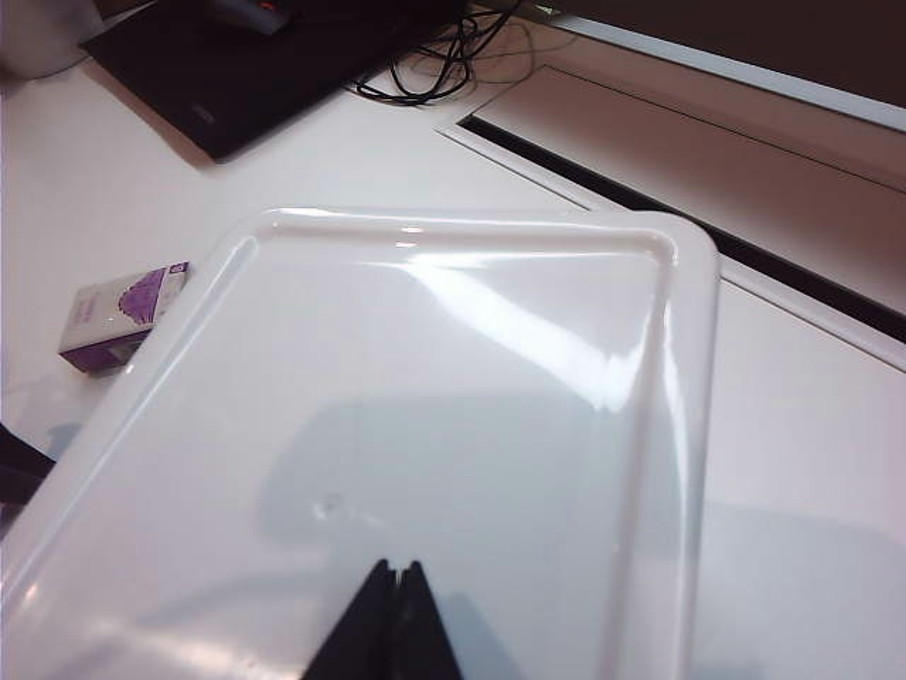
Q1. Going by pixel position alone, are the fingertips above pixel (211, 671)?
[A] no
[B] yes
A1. B

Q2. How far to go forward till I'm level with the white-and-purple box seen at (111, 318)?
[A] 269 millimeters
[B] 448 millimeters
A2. A

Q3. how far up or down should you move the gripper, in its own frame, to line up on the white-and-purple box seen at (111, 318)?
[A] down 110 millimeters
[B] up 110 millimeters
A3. A

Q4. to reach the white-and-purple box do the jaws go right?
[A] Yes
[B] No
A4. B

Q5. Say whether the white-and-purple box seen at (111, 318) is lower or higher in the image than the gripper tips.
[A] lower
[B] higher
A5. B

